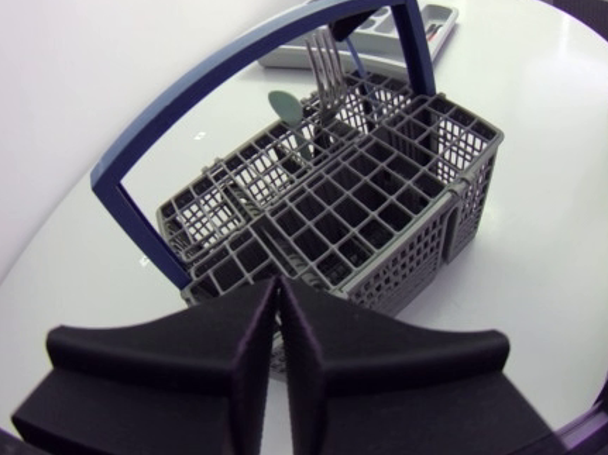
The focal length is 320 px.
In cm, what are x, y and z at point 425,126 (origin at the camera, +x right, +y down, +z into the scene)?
(8.6, -6.9, 20.6)

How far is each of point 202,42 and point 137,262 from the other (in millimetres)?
626

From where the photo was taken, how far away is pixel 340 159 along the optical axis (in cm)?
19.9

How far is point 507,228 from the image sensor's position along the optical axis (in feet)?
0.86

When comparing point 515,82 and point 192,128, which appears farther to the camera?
point 192,128

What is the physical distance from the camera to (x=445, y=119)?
7.99 inches

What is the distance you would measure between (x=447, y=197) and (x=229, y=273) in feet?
0.43

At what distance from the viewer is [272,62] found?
54.6cm

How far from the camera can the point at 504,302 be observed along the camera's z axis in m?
0.23

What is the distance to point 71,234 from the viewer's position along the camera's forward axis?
0.46 metres

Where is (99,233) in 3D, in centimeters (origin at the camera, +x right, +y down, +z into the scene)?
(-32.5, 1.5, 43.7)

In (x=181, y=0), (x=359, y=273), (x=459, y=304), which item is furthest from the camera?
(x=181, y=0)

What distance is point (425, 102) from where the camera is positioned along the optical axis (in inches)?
8.48

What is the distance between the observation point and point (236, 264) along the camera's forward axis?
0.17m

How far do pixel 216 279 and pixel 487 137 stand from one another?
7.85 inches

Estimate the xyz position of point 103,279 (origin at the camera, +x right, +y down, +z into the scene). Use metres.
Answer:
(-0.274, 0.078, 0.376)

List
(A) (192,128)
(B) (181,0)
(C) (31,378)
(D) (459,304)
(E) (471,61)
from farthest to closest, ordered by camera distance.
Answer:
(B) (181,0), (A) (192,128), (E) (471,61), (C) (31,378), (D) (459,304)

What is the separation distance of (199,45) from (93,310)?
686 millimetres

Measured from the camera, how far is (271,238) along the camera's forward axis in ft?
0.61

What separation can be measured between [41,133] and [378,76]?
25.49 inches

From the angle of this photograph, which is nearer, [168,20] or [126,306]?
[126,306]

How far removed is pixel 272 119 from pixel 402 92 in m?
0.28

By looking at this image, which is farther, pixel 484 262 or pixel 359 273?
pixel 484 262
